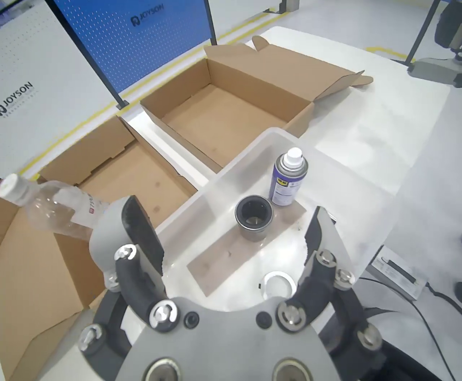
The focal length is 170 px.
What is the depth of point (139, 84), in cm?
200.7
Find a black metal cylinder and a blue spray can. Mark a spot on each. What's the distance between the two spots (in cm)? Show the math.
Black metal cylinder: at (253, 217), depth ~ 26.9 cm
Blue spray can: at (288, 176), depth ~ 22.0 cm
Gap in the image plane ~ 6.8 cm
Depth gap = 26.9 - 22.0 = 4.9 cm
Straight-line distance = sqrt(gap in the image plane**2 + depth gap**2) = sqrt(6.8**2 + 4.9**2) = 8.4 cm
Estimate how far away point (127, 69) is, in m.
1.830
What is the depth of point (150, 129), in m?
0.448
